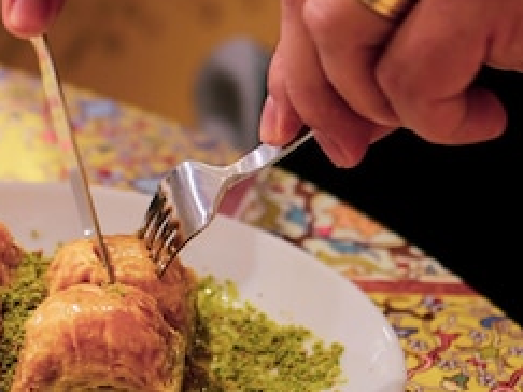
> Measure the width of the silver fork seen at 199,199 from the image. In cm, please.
About 2.0 cm.
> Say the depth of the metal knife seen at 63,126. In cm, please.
About 76.1 cm.
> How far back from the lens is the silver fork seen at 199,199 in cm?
About 70.6 cm.
